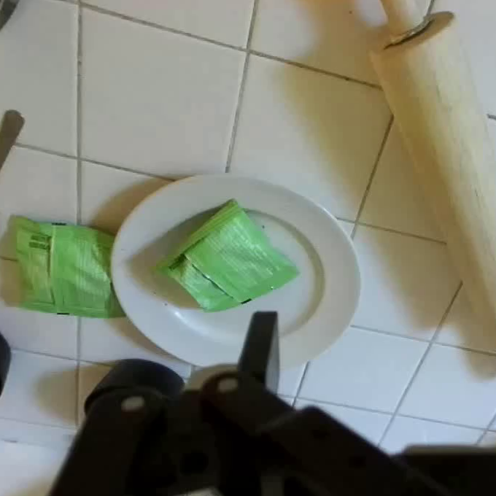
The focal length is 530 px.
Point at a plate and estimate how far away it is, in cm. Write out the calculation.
Pixel: (305, 314)
Edge pixels: (111, 267), (359, 274)
Size in pixels = √((359 - 111)² + (274 - 267)²) = 248 px
Real size ≈ 20.7 cm
Depth = focal length × real size / size in pixels = 530 × 20.7 / 248 = 44.2 cm
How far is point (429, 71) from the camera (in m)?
0.327
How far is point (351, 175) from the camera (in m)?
0.421
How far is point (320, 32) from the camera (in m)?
0.361
